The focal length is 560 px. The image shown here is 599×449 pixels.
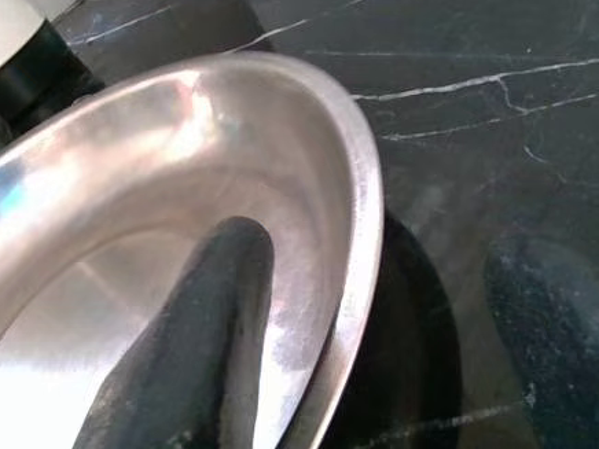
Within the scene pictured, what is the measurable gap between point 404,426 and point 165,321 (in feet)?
0.19

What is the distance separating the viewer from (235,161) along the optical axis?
7.15 inches

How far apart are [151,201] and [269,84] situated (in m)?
0.07

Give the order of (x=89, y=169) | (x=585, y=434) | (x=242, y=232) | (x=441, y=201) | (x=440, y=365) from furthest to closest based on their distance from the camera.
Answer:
(x=89, y=169)
(x=441, y=201)
(x=440, y=365)
(x=242, y=232)
(x=585, y=434)

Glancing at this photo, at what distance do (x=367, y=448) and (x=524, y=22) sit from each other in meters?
0.15

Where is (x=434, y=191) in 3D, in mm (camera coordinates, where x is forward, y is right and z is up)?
(147, 36, 9)

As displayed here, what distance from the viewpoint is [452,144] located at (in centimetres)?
15.7

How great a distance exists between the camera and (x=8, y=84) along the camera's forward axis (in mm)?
350

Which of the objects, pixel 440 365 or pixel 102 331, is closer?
pixel 440 365

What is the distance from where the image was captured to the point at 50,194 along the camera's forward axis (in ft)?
0.70

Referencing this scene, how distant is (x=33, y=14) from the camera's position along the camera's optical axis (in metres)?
0.39

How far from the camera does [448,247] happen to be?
13.3 centimetres

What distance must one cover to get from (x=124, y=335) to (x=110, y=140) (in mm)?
81

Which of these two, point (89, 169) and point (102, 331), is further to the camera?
point (89, 169)

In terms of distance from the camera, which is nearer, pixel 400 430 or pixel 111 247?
pixel 400 430

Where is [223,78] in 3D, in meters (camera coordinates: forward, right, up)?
(0.179, -0.024, 0.047)

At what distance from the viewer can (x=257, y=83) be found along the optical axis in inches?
6.61

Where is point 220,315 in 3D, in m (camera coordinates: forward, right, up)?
(0.070, -0.010, -0.011)

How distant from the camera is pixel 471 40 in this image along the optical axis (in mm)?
190

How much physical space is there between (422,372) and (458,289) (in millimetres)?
22

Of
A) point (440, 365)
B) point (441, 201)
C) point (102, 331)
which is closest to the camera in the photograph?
point (440, 365)

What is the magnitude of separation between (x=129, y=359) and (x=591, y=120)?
0.421 feet

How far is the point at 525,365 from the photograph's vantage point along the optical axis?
85 millimetres
